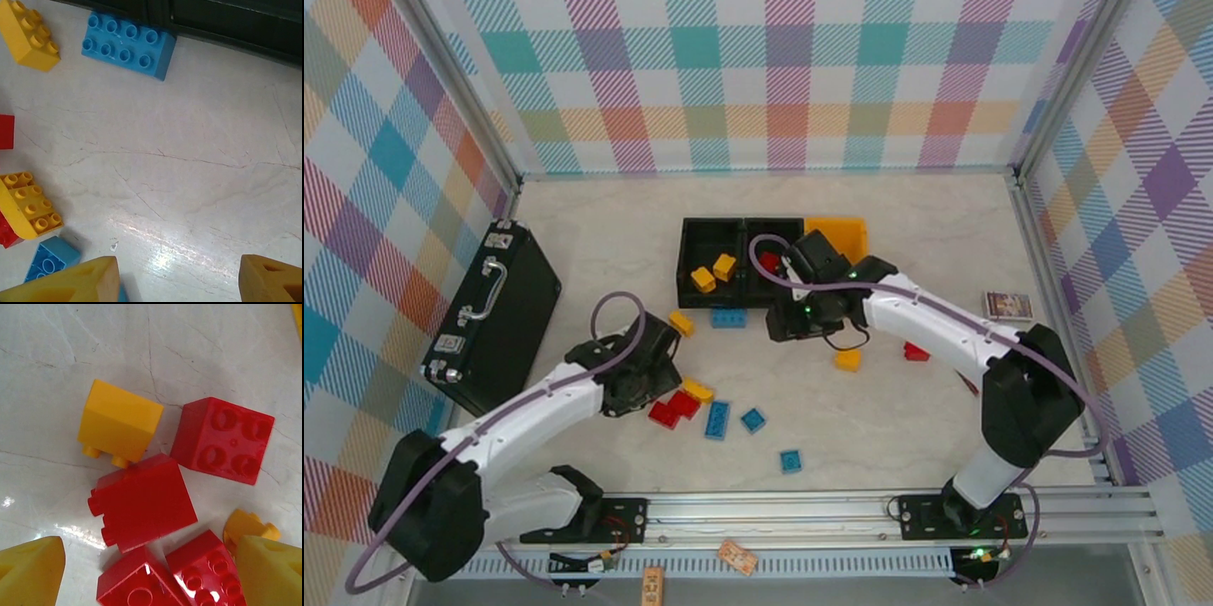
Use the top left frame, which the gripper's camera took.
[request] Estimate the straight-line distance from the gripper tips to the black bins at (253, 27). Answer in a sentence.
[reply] Right now, the black bins at (253, 27) are 12.9 centimetres from the gripper tips.
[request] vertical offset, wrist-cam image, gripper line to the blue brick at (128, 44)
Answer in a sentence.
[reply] Viewed through the wrist-mounted camera, the blue brick at (128, 44) is displaced vertically from the gripper's boresight by 6.5 centimetres up.
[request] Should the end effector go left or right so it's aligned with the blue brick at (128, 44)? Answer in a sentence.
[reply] Relative to my fingers, the blue brick at (128, 44) is on my left.
